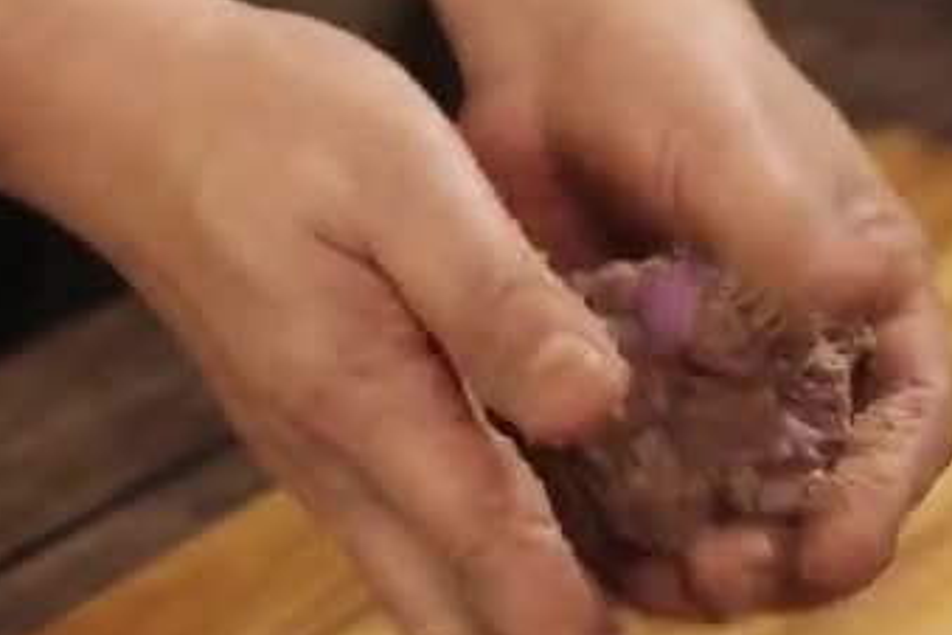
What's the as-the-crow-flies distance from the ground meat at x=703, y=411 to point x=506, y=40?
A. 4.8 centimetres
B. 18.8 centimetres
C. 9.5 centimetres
C

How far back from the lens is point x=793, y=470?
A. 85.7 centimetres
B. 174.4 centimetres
A

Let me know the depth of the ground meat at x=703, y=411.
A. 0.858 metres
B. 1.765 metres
A

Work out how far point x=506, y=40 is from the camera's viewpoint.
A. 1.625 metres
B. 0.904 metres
B

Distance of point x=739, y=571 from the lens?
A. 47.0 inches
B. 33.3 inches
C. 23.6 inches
B

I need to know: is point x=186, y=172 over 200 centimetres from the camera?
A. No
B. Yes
A

